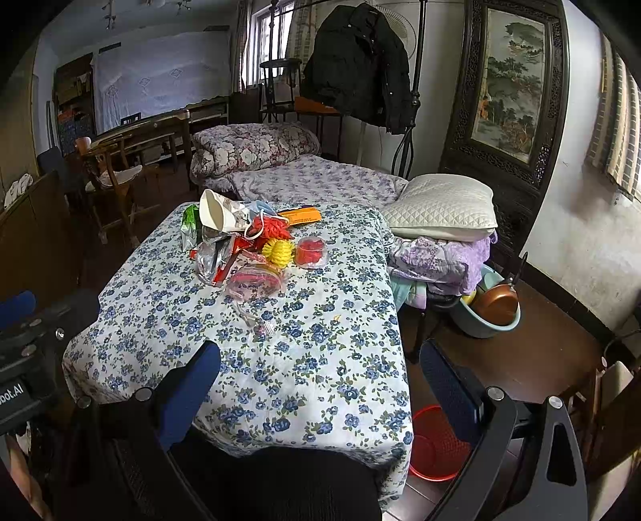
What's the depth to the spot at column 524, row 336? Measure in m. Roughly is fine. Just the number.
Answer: 0.88
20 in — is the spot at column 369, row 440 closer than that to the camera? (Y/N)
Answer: Y
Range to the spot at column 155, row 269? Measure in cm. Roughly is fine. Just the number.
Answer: 37
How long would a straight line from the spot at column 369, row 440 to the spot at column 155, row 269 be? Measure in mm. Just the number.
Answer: 417
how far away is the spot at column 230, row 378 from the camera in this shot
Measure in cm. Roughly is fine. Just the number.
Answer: 24
